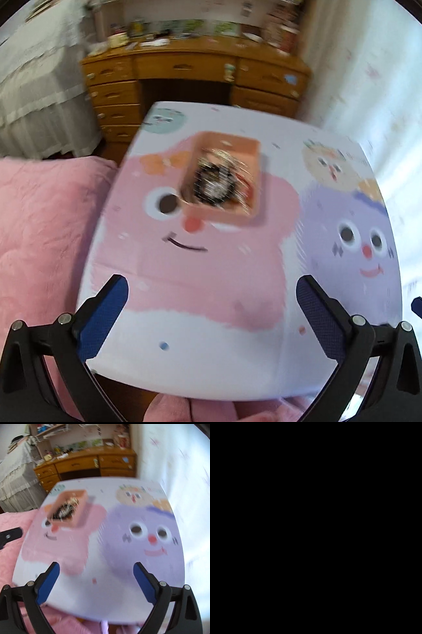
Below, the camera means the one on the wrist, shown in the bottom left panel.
which farther the jewelry seen at 65,511 vs the table seen at 96,601: the jewelry
depth to the surface at 15,501: 44.5 in
farthest of the surface at 71,589 and the surface at 29,489: the surface at 29,489
depth offset the surface at 134,527 relative to the surface at 135,552: 1.9 in
camera range to the surface at 43,594: 2.3 in
the surface at 127,611 distance to camera: 7.7 in
